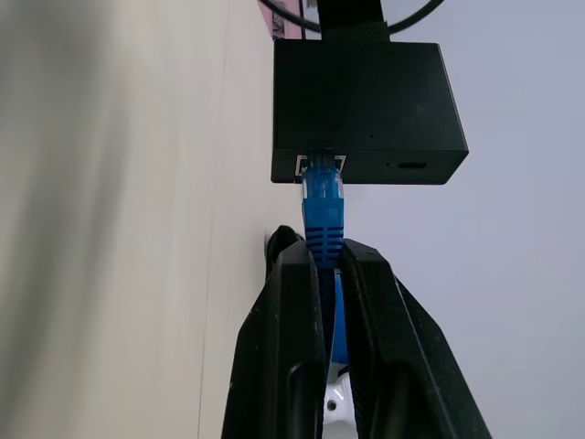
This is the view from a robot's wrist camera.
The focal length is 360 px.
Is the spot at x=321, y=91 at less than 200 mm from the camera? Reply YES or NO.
YES
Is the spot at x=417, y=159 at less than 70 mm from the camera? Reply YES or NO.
NO
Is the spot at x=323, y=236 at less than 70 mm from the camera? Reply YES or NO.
NO
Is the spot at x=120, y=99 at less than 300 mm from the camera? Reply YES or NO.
YES
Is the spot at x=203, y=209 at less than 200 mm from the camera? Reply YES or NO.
NO
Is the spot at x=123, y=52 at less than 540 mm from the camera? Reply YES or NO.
YES
